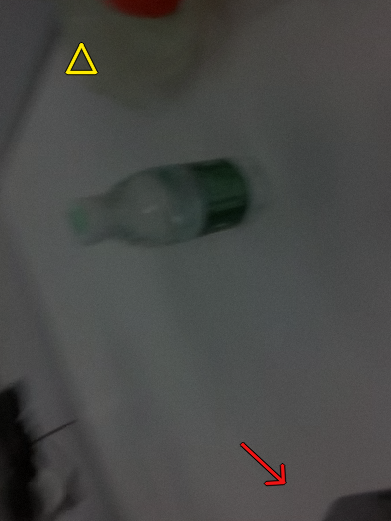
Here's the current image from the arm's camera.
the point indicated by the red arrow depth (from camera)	0.52 metres
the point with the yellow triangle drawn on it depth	0.53 metres
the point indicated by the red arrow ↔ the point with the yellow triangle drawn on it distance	0.46 metres
